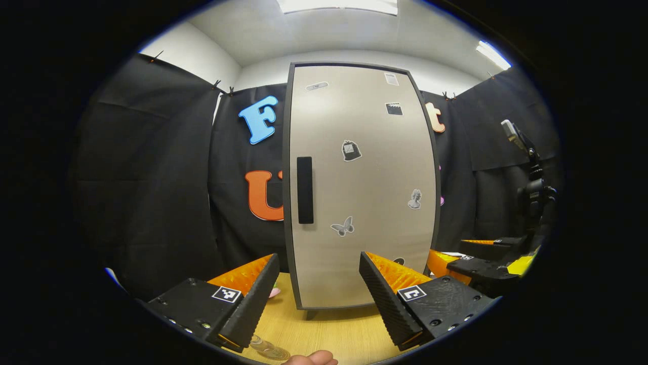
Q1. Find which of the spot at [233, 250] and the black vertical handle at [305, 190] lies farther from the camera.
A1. The spot at [233, 250].

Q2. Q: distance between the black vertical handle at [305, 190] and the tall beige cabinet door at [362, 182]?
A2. 0.117 meters.

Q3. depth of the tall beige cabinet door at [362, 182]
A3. 0.321 meters.

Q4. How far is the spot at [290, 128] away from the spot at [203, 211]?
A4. 0.751 meters.

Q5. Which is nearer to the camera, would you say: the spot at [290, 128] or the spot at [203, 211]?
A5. The spot at [290, 128].

